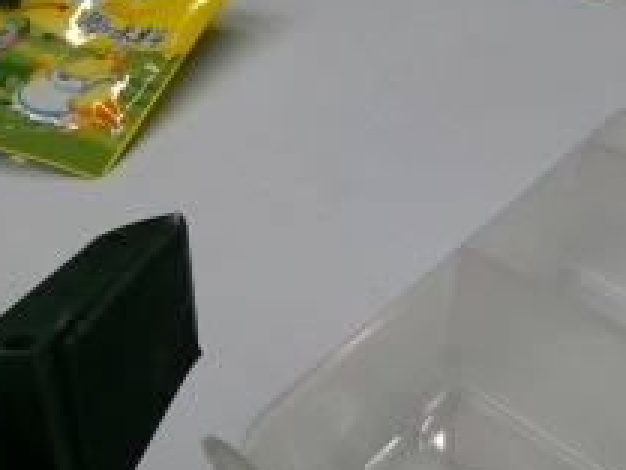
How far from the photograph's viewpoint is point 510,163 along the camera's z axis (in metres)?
0.316

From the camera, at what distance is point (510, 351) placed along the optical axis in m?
0.190

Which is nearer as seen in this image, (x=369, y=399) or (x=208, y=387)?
(x=369, y=399)

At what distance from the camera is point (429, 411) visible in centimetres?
21.3

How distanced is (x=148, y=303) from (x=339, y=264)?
195 millimetres

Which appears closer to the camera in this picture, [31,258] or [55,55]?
[31,258]

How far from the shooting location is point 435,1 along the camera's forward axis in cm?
47.9

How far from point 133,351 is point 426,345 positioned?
13.0cm

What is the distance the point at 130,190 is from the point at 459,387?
197 mm

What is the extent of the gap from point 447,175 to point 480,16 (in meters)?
0.195

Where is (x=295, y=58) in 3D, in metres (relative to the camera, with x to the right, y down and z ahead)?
(-0.010, -0.116, 0.429)

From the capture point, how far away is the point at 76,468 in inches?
2.81

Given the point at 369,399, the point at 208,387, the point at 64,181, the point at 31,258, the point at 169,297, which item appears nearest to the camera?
the point at 169,297

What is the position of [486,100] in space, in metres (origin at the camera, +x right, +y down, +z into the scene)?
(0.100, -0.078, 0.364)

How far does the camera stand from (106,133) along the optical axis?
365 millimetres

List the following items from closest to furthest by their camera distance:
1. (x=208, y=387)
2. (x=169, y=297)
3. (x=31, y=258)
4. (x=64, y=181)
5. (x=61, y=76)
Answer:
(x=169, y=297) → (x=208, y=387) → (x=31, y=258) → (x=64, y=181) → (x=61, y=76)

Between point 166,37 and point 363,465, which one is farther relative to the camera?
point 166,37

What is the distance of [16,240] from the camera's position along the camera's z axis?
0.316 m

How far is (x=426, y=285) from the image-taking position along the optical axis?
18.4cm

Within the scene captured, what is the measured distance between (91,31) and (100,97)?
0.228 ft

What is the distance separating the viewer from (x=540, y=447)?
20.0 centimetres

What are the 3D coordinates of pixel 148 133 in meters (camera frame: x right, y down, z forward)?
(-0.090, -0.057, 0.376)

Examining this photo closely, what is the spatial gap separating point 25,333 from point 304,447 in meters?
0.117
